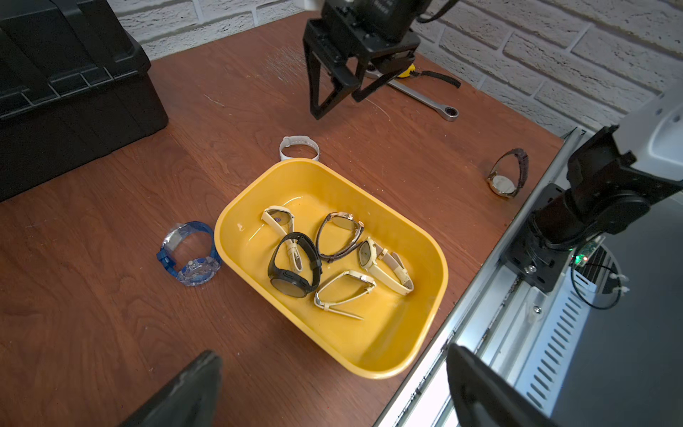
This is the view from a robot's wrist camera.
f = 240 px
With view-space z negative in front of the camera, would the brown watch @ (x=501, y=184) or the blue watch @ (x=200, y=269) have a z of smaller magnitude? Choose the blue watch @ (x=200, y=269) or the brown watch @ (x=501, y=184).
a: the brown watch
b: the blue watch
b
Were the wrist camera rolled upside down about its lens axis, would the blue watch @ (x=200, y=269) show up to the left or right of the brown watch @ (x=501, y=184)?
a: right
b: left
a
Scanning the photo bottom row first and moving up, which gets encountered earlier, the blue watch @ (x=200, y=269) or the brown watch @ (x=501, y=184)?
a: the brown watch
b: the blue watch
b
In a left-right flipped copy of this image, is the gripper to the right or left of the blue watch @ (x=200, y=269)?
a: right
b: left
b
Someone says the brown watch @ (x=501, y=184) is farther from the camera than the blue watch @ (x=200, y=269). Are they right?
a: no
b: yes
b
